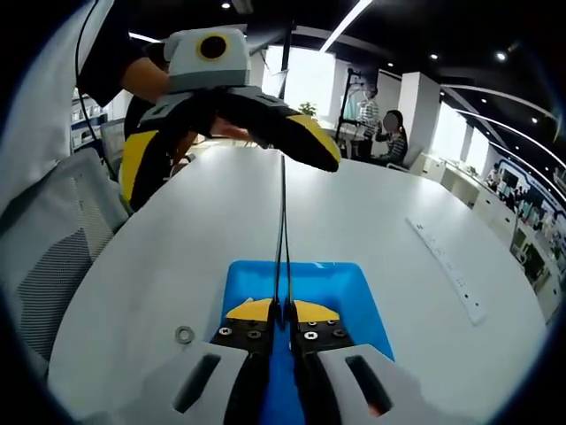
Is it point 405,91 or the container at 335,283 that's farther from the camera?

point 405,91

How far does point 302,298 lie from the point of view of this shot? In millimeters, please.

183 millimeters

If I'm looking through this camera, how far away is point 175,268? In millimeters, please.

197 millimeters

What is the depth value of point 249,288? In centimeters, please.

16.3 centimeters

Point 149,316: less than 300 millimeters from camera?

yes

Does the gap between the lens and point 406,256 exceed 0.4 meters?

no

